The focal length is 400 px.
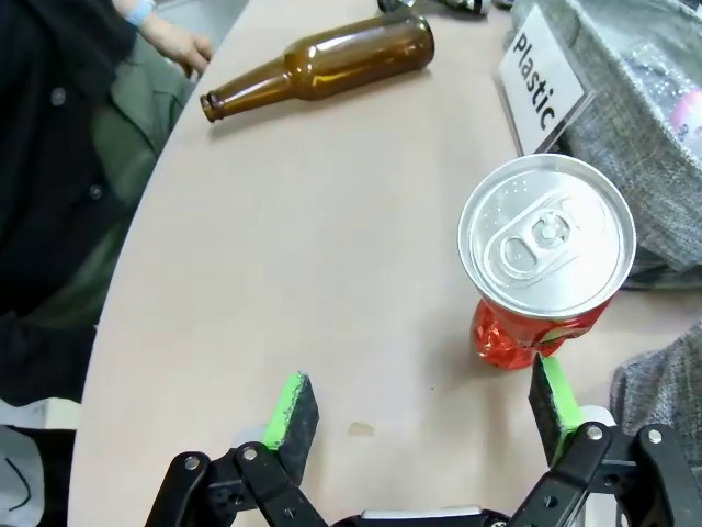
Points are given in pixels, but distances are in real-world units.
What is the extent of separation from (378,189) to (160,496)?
0.734 feet

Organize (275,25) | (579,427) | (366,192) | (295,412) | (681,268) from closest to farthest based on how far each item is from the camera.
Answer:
(579,427) < (295,412) < (681,268) < (366,192) < (275,25)

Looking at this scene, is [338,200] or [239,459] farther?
[338,200]

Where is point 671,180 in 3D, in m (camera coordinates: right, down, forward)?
(0.144, -0.040, 0.134)

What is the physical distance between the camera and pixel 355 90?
313mm

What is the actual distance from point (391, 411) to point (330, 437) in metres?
0.03

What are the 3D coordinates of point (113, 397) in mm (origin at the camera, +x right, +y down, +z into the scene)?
(-152, 82, 214)

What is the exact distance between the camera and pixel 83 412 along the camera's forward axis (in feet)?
0.69

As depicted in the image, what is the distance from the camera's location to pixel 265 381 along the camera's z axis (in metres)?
0.21

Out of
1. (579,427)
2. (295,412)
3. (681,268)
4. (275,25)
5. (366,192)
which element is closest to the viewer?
(579,427)

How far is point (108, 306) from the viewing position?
24.5 cm

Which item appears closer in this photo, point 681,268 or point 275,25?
point 681,268

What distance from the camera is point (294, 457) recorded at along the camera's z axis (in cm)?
10.9

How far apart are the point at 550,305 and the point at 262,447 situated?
84 millimetres

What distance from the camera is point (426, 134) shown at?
0.920 feet

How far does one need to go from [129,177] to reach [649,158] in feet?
1.28

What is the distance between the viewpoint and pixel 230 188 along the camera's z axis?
0.28 metres

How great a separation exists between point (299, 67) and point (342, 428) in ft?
0.83

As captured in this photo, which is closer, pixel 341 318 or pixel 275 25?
pixel 341 318

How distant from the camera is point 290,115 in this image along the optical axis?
1.007ft

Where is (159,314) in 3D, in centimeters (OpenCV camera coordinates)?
(-12.5, 2.9, 23.8)

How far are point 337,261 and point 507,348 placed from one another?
0.369 feet

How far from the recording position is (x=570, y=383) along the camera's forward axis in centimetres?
19.0
